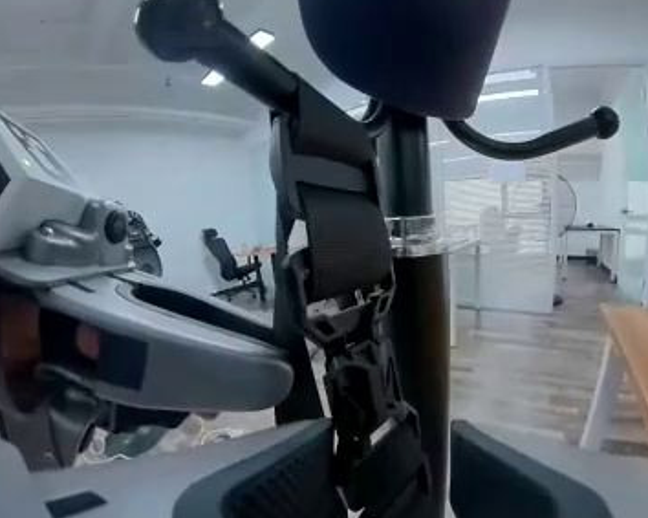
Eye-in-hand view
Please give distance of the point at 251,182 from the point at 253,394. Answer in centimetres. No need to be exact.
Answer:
~510 cm.
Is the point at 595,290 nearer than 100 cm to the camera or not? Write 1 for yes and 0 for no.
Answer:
0
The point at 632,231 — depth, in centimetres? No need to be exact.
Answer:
~175 cm.
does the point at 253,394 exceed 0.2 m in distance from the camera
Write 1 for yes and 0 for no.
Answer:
0
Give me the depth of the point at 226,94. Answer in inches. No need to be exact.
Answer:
~164 in.
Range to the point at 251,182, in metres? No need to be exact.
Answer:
~4.86 m.
